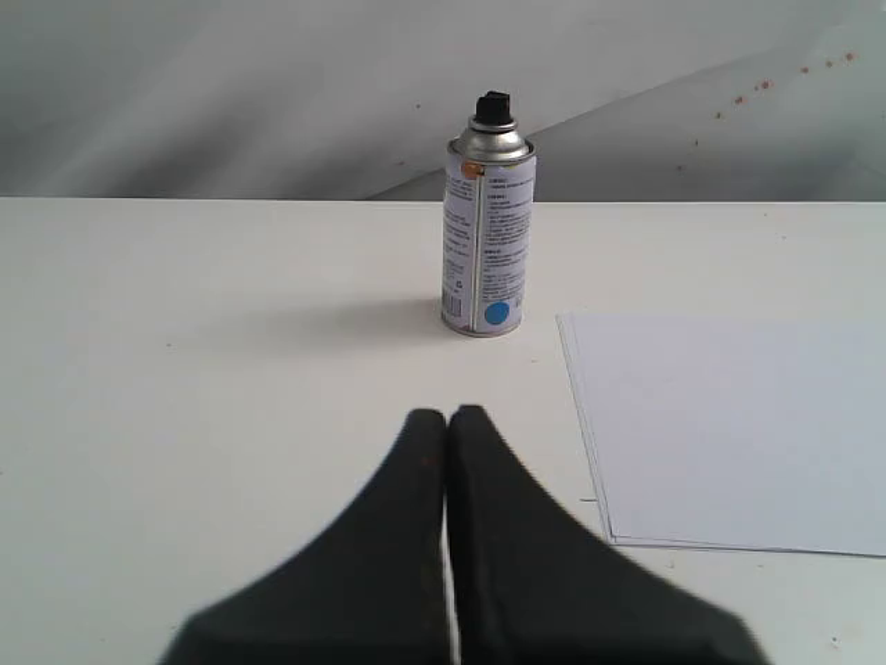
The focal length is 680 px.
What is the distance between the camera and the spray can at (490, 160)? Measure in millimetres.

It's roughly 416 mm from the lens.

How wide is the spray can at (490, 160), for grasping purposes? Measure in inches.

2.2 in wide.

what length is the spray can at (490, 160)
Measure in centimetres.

It's 16.5 cm long.

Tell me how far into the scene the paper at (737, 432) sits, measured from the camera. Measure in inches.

Somewhere near 15.7 in.

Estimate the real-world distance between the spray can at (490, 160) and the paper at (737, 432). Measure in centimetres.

Best guess: 21.7 cm.

